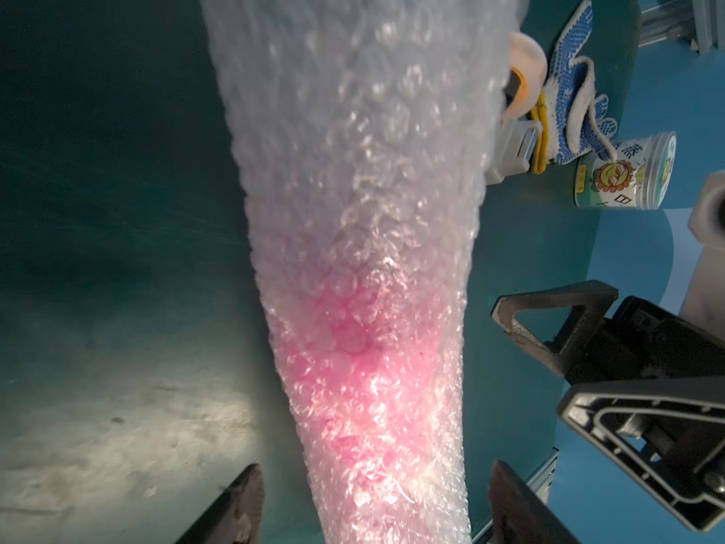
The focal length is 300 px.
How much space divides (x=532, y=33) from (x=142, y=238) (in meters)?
0.334

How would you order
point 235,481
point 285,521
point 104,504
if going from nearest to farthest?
1. point 235,481
2. point 104,504
3. point 285,521

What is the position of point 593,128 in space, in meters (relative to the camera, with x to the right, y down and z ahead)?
(0.264, -0.154, 0.336)

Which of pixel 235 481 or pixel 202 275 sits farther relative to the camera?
pixel 202 275

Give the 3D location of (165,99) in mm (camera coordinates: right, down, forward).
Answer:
(-77, -63, 125)

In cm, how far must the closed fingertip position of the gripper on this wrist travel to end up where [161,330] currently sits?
10.7

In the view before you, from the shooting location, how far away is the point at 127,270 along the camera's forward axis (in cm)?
12.7

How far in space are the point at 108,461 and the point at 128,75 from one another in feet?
0.478

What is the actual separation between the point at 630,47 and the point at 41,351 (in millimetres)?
694

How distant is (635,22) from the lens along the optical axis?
0.428m

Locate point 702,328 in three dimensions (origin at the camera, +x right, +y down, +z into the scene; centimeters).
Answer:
(18.0, 2.8, 15.0)

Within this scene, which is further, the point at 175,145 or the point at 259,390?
the point at 259,390

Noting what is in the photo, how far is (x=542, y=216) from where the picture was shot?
35.0 centimetres

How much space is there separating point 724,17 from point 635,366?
51.7 cm

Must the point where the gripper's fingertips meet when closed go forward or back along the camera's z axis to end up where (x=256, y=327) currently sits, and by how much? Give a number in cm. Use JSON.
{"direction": "forward", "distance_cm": 7.0}

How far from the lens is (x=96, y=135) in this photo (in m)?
0.115

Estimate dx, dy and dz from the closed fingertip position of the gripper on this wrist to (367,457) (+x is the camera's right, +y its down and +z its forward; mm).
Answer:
(-3, 12, 18)

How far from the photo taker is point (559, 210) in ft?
1.244

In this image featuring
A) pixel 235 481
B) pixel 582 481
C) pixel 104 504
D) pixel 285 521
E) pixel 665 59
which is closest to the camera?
pixel 235 481

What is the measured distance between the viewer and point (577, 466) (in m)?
0.549

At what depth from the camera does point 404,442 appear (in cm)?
11.1

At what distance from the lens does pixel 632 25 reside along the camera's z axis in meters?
0.421

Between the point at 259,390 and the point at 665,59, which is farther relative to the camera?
the point at 665,59

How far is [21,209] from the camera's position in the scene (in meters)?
0.108

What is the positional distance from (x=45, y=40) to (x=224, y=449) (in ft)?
0.564

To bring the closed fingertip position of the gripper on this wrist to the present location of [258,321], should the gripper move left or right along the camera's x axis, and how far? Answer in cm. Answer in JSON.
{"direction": "left", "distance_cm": 6.0}

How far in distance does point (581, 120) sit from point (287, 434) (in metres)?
0.401
